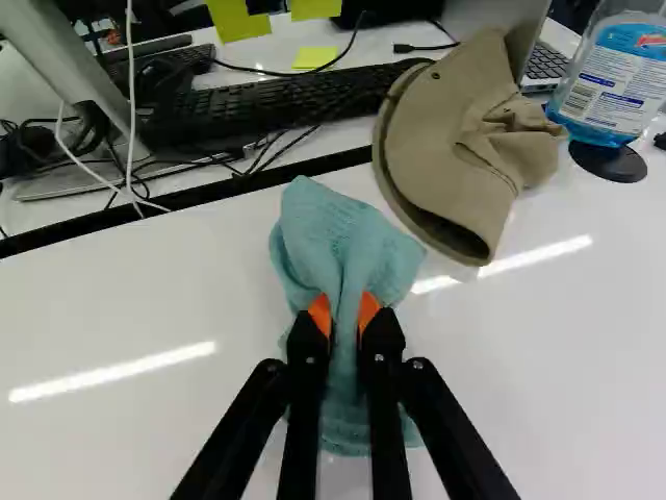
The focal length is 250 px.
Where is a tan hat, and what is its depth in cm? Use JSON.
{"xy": [461, 141], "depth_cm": 27.5}
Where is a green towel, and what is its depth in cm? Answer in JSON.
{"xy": [334, 245], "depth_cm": 15.9}
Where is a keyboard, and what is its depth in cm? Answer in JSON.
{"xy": [295, 101], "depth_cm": 33.2}
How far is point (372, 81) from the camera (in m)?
0.355
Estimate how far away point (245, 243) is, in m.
0.259
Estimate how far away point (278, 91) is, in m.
0.357
